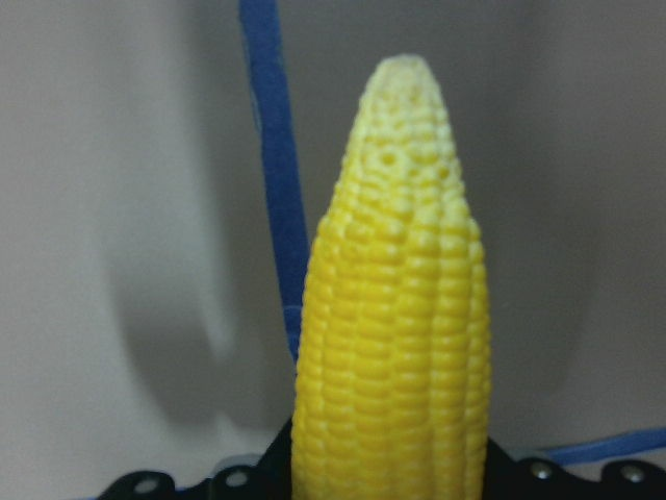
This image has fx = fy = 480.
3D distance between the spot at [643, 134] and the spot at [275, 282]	0.114 meters
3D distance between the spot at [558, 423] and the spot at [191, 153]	0.141 meters
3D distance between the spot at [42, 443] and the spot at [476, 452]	0.134 meters
